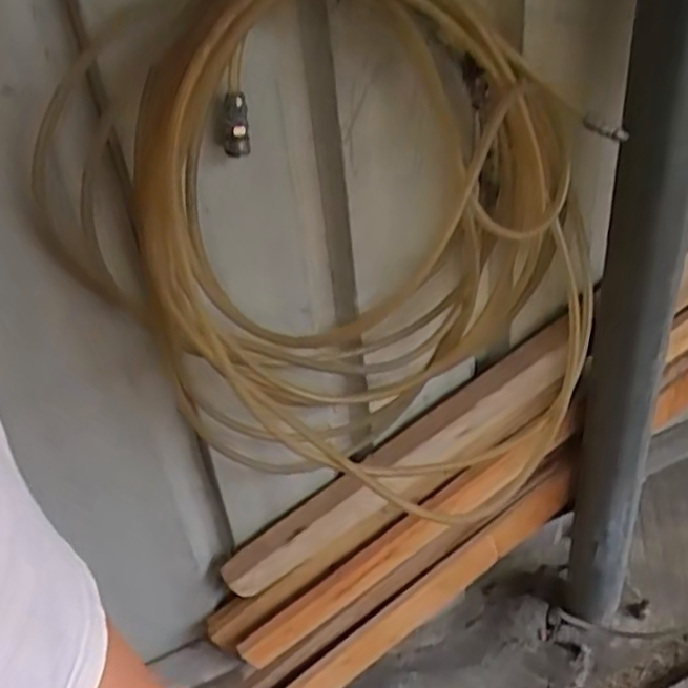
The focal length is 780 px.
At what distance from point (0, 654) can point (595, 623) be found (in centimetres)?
122.5

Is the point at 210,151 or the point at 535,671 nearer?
the point at 210,151

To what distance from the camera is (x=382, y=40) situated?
67.4cm

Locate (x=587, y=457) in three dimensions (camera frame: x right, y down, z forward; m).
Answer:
(0.363, 0.169, 1.174)

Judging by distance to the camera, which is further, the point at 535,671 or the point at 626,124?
the point at 535,671

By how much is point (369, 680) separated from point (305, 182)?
0.90 meters

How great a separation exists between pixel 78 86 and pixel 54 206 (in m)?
0.11

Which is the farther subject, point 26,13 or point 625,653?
point 625,653

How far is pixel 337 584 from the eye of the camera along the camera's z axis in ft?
3.48

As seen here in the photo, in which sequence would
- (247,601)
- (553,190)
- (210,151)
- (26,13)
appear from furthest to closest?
(247,601)
(553,190)
(210,151)
(26,13)

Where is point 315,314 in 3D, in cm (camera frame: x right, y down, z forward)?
(-3.2, -3.3, 88.7)

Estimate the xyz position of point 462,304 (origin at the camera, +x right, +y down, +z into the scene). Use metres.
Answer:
(0.133, -0.045, 0.878)

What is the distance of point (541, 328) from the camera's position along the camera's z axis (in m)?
1.01

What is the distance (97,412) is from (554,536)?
941mm

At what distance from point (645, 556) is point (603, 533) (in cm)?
37.8

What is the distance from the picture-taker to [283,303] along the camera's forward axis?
873 mm

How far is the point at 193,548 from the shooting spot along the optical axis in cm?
100.5

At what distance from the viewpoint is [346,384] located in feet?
3.15

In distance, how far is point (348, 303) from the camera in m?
0.91

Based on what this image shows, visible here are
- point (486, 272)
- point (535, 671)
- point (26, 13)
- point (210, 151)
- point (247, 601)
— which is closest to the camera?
point (26, 13)

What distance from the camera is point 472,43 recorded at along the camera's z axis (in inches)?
27.16

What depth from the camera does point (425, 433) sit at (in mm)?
1029

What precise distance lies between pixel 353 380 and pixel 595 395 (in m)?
0.39
